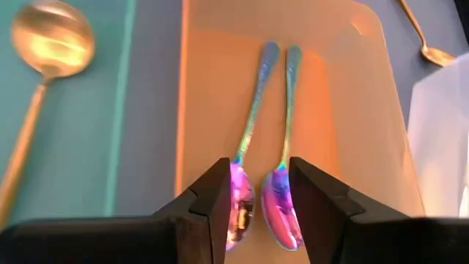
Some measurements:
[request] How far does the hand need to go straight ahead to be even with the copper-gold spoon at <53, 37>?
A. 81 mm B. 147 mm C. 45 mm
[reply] A.
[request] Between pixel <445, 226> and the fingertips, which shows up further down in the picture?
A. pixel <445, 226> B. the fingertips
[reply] A.
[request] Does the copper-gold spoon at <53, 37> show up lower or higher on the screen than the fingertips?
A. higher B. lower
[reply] A.
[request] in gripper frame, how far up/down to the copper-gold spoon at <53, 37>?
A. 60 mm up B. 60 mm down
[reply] A.
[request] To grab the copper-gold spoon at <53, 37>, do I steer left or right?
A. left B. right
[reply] A.
